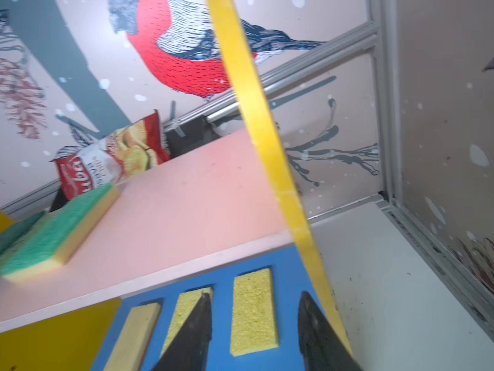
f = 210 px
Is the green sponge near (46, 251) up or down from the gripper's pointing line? Down
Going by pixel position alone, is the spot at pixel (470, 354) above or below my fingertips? Below
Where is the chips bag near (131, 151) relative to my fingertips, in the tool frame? Left 24.8 centimeters, then down 5.0 centimeters, then forward 34.6 centimeters
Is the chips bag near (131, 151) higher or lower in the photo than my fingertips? Higher
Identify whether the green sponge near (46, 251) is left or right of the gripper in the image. Left
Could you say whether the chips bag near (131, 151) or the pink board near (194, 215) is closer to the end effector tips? The pink board
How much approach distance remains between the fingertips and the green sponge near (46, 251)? 9.3 centimeters
